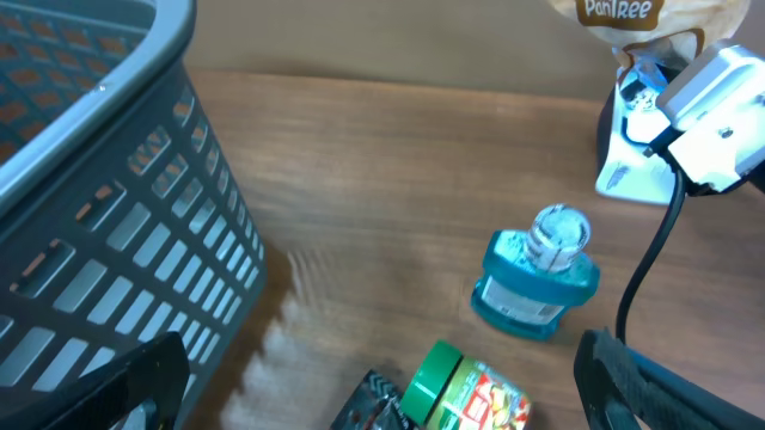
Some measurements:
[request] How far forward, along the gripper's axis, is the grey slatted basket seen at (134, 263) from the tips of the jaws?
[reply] 11.3 cm from the fingertips.
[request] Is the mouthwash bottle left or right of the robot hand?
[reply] Right, judging by the image.
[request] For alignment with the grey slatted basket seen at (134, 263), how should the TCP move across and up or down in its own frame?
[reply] It's 14.1 cm to the left and 4.8 cm down in the gripper's frame.
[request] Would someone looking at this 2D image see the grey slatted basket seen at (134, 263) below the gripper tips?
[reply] No.
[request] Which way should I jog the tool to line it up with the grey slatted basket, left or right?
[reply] Going by the photo, left.
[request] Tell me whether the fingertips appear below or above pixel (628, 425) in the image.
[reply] In the image, the fingertips are above pixel (628, 425).
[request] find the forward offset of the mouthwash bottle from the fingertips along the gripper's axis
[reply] About 14.1 cm.
